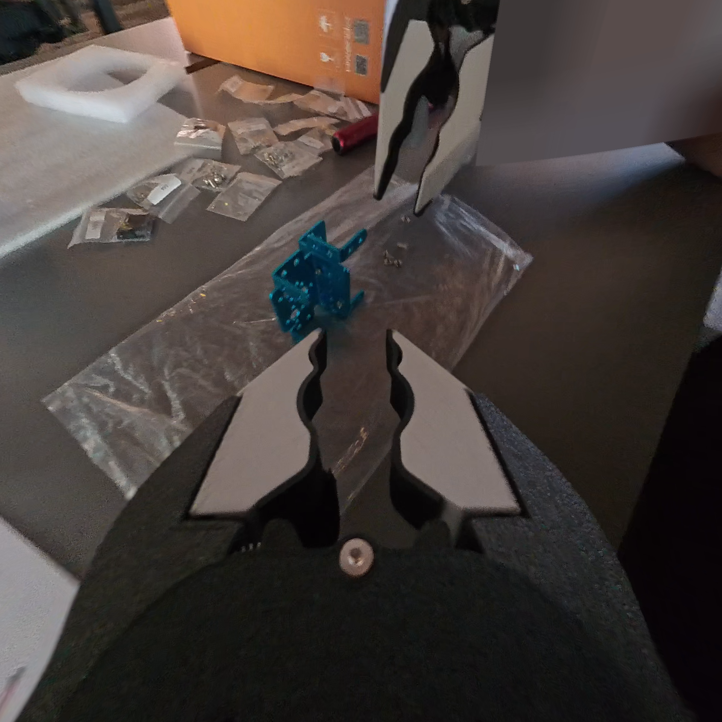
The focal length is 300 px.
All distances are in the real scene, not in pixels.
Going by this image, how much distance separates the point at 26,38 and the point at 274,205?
2052 millimetres

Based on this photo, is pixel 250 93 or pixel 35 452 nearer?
pixel 35 452

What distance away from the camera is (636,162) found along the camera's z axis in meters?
0.308

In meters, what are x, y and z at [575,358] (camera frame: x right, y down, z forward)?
(0.142, -0.001, 0.201)

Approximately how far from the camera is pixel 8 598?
0.443 ft

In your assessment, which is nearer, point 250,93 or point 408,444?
point 408,444

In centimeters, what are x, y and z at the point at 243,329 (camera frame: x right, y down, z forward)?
(-7.9, -2.1, 20.4)

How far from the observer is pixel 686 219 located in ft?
0.881

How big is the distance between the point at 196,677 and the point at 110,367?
0.205 metres

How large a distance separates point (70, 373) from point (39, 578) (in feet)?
0.355

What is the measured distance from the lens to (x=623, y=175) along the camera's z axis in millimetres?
296

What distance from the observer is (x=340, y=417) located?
7.00 inches

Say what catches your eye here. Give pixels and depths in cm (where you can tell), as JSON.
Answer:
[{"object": "clear plastic bag", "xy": [156, 382]}, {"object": "bench", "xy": [586, 273], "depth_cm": 23.6}, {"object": "orange box", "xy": [273, 35], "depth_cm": 33.5}]

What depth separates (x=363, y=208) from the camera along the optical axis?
264 millimetres

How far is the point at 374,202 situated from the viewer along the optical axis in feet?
0.879

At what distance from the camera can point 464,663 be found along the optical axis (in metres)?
0.041

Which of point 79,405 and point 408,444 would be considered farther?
point 79,405

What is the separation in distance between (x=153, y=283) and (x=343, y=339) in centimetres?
14.6
